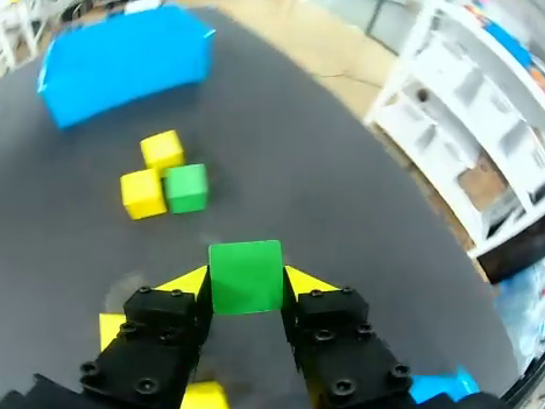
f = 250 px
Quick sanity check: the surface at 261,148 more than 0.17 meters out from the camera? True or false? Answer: true
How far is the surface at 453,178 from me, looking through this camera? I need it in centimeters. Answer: around 112 centimeters
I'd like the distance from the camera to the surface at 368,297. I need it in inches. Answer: around 8 inches
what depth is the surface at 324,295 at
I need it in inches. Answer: around 3 inches
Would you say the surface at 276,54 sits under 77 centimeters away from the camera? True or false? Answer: true
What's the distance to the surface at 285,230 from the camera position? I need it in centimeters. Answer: around 22 centimeters
